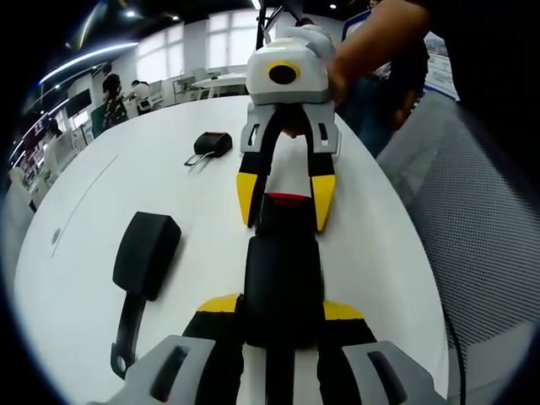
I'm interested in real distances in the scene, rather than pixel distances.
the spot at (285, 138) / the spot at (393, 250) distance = 25.0 cm
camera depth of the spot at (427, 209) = 18.0 cm
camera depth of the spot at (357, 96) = 71.5 cm
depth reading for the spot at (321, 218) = 15.1 cm
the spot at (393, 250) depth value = 15.6 cm
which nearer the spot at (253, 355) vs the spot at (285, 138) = the spot at (253, 355)
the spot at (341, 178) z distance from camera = 22.8 cm
